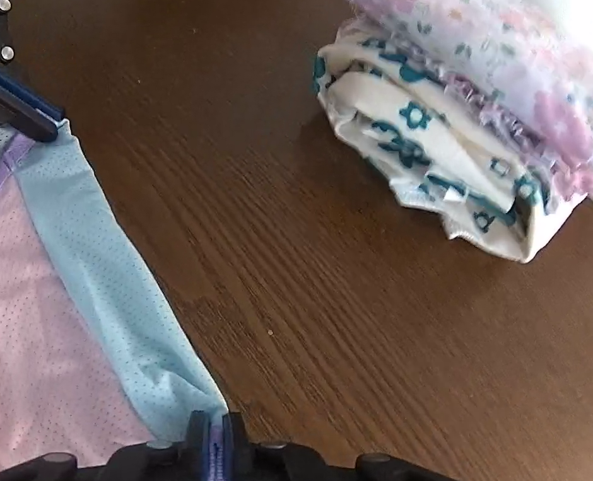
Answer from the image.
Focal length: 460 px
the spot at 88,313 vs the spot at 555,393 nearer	spot at 88,313
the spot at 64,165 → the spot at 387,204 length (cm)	16.3
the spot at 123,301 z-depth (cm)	17.5
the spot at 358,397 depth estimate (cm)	18.2
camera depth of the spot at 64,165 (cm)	21.2
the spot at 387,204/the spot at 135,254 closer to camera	spot at 135,254
